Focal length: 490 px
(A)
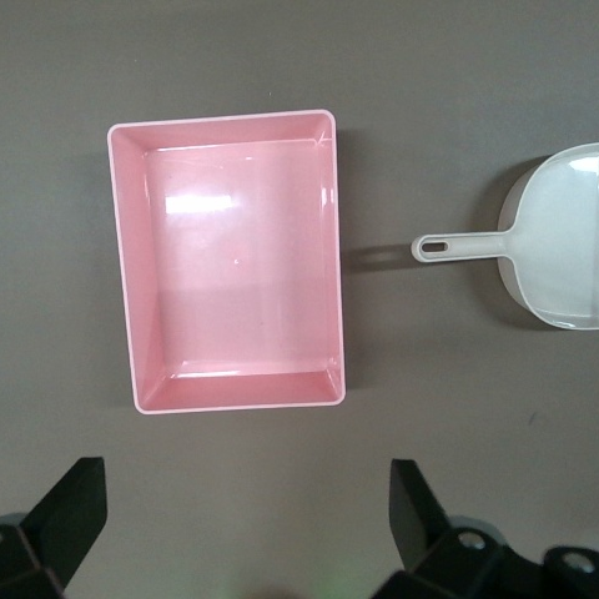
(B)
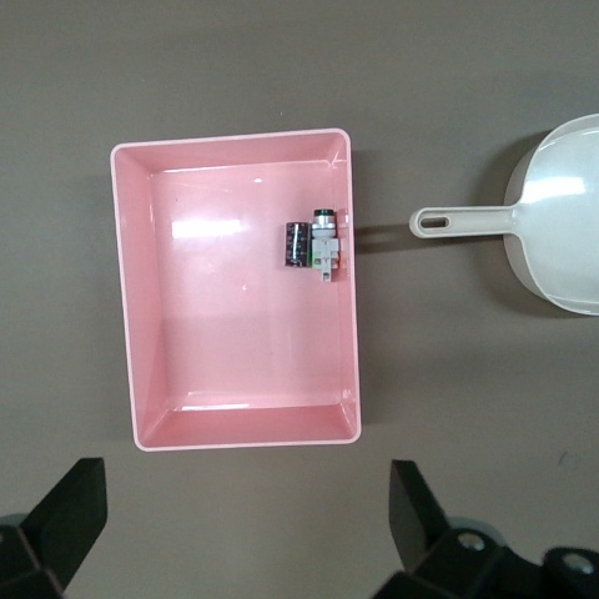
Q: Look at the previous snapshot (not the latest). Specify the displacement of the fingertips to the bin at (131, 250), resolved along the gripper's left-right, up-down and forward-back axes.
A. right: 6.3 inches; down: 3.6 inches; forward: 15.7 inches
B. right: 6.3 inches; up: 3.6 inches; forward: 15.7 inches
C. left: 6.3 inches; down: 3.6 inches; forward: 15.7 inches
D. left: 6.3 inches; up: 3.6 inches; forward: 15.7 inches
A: D. left: 6.3 inches; up: 3.6 inches; forward: 15.7 inches
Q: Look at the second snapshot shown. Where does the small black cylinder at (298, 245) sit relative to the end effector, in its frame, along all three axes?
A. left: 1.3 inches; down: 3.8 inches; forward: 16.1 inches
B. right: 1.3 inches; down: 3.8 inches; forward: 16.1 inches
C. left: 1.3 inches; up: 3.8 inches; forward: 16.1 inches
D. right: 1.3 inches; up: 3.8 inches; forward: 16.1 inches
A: D. right: 1.3 inches; up: 3.8 inches; forward: 16.1 inches
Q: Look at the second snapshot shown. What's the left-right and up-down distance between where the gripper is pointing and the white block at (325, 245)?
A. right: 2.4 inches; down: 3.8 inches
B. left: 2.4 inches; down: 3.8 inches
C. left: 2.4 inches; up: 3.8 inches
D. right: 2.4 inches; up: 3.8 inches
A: D. right: 2.4 inches; up: 3.8 inches
